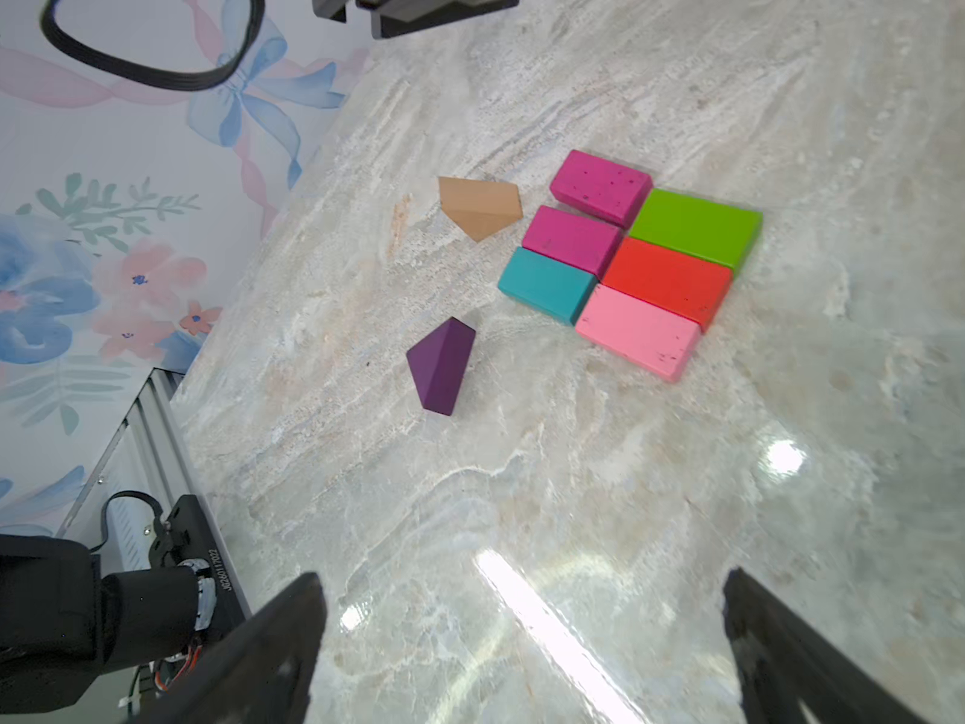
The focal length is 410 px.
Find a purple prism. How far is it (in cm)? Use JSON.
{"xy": [436, 358], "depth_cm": 25.7}
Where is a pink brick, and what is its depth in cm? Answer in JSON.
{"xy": [597, 187], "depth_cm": 25.0}
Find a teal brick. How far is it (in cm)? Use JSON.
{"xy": [549, 285], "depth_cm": 24.9}
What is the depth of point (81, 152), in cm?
39.5
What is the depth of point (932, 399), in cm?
16.5
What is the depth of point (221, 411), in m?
0.415
